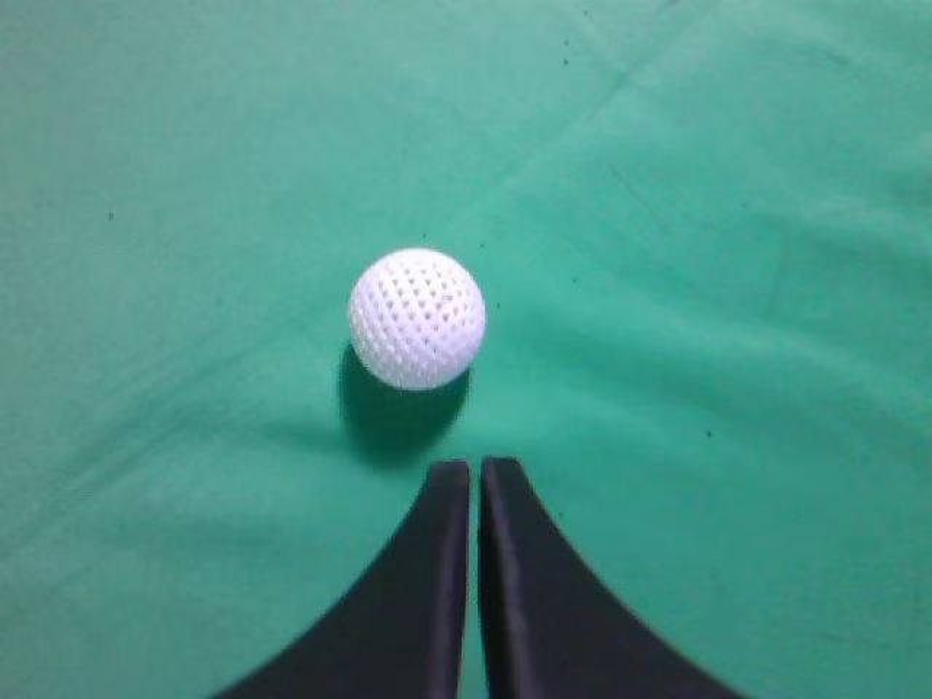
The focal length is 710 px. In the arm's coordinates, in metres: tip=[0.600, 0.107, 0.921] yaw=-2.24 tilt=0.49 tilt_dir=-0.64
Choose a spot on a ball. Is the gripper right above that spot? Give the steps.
Ball: pixel (415, 302)
Where the gripper would land: (478, 466)
Gap right in the image ≈ -0.017 m
Gap up in the image ≈ 0.046 m
Image right, in the arm's axes = (cos(yaw), sin(yaw)) = (cos(-2.24), sin(-2.24)) = (-0.620, -0.784)
Image up, in the arm's axes = (-sin(yaw), cos(yaw)) = (0.784, -0.620)
Move = gap right × image right + gap up × image up = -0.017 × (-0.620, -0.784) + 0.046 × (0.784, -0.620) = (0.047, -0.015) m
Target = tip + move = (0.600, 0.107) + (0.047, -0.015) = (0.647, 0.092) m
Length of the move = √(0.047² + (-0.015)²) = 0.049 m
Lined up (within 0.02 m)? 0.049 ≥ 0.02, so no
